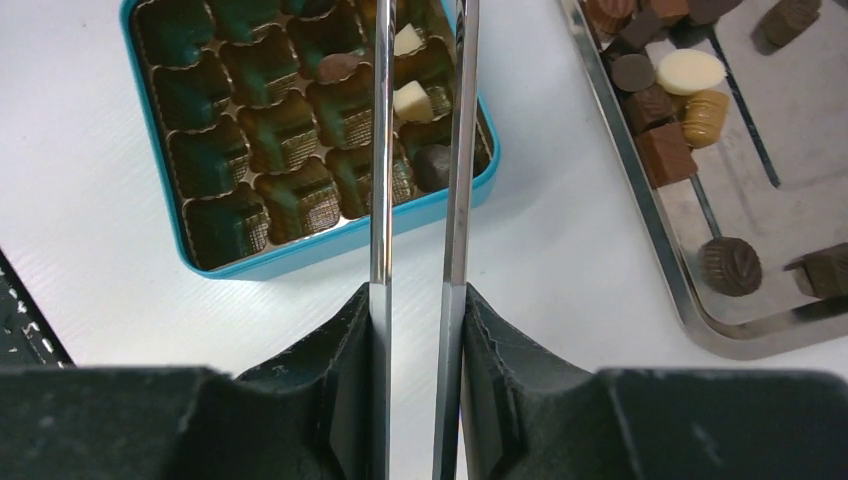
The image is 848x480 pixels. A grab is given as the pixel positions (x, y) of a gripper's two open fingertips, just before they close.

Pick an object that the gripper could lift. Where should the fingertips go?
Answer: [[689, 269], [766, 262]]

